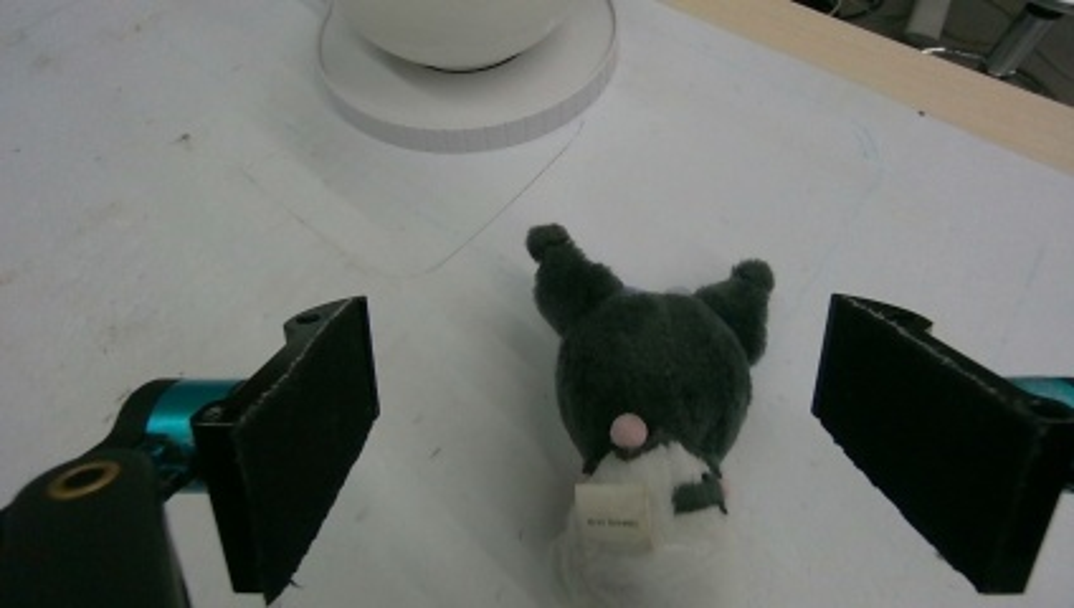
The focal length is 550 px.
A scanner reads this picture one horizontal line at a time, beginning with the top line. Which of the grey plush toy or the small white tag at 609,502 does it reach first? the grey plush toy
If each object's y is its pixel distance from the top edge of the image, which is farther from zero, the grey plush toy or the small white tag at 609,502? the small white tag
